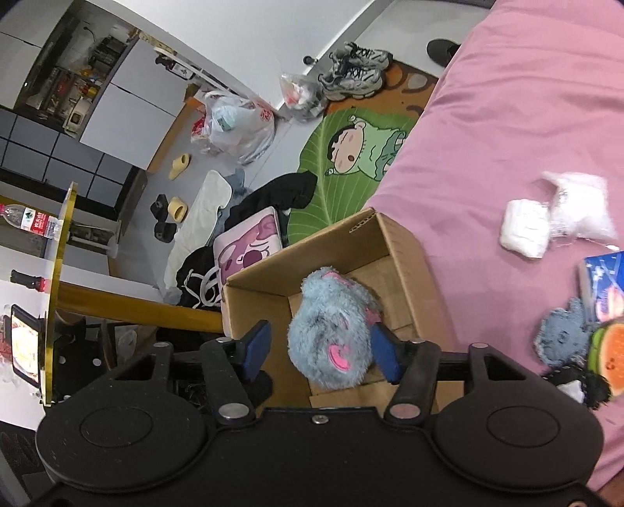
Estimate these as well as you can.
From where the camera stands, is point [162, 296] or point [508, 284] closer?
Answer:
point [508, 284]
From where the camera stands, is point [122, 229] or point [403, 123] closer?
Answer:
point [403, 123]
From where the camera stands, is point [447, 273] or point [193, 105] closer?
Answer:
point [447, 273]
